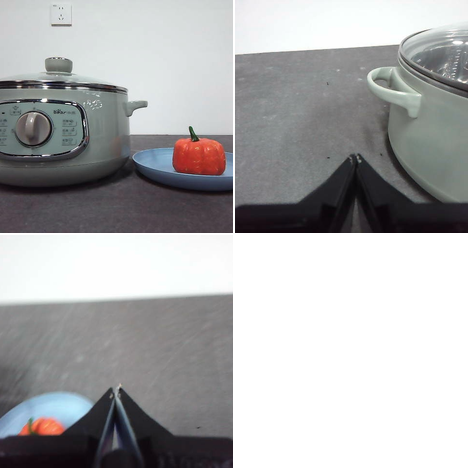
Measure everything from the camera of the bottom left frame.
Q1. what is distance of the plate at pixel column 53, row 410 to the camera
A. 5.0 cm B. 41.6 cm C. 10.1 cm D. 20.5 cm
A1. B

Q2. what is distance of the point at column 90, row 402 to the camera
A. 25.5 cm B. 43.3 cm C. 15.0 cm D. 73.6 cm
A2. B

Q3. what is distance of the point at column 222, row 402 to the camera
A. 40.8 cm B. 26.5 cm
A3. A

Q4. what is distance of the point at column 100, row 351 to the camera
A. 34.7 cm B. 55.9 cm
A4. B

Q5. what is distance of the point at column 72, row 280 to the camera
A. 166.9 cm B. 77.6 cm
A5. B

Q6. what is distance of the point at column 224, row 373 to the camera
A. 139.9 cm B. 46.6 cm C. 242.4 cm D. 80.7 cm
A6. B

